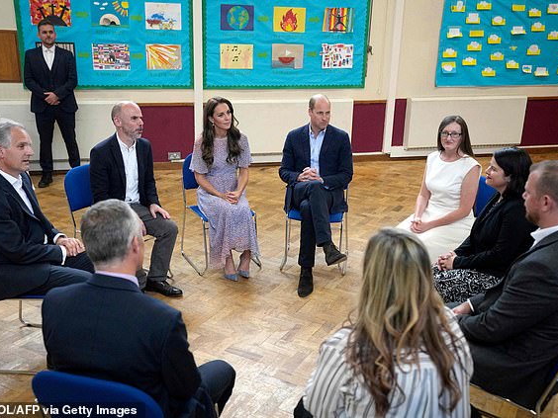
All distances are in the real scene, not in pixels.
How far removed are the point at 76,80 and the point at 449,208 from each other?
15.0ft

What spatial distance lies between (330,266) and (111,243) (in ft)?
9.28

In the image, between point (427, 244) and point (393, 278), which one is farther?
point (427, 244)

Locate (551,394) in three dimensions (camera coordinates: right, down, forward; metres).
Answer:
(1.07, 0.73, 2.11)

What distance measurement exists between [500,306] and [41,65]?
5626 millimetres

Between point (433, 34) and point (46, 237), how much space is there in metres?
6.27

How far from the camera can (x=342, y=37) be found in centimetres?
724

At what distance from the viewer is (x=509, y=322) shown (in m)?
2.05

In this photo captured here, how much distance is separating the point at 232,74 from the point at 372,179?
2.28 metres

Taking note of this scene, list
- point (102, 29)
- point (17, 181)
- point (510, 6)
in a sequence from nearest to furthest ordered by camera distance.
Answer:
point (17, 181) → point (102, 29) → point (510, 6)

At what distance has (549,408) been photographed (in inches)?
106

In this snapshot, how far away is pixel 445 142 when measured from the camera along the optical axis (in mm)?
3592

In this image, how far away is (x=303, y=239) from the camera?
3.97 m

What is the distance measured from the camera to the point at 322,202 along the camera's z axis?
3863 mm

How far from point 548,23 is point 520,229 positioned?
6.47m

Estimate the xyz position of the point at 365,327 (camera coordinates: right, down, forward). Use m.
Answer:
(0.24, 0.33, 1.48)

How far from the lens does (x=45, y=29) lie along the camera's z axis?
592 cm

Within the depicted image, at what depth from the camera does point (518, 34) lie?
777 cm

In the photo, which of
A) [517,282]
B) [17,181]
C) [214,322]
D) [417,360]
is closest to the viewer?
[417,360]

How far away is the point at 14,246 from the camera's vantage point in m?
2.70

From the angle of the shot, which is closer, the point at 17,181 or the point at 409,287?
the point at 409,287

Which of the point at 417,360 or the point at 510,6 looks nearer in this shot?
the point at 417,360

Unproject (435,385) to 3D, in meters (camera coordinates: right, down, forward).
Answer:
(0.43, 0.48, 1.45)
